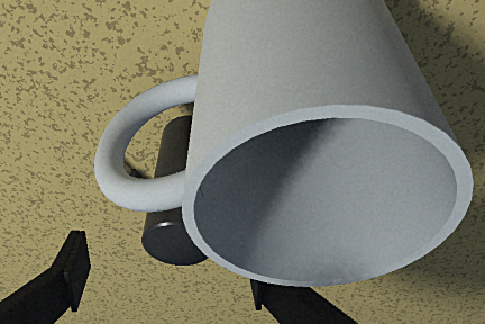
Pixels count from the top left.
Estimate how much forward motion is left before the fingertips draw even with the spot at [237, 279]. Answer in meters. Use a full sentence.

Along where the gripper points, the separation between its tips and the spot at [237, 279] is 0.087 meters.

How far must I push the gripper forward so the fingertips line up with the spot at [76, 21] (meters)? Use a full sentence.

The gripper's remaining advance to be level with the spot at [76, 21] is 0.036 meters.

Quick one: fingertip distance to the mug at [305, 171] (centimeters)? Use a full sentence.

Right now, the mug at [305, 171] is 6.4 centimeters from the gripper tips.

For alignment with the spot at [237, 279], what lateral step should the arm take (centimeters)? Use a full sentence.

The arm's lateral step to align the jaws with the spot at [237, 279] is 4.4 centimeters to the right.

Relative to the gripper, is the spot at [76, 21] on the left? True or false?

true

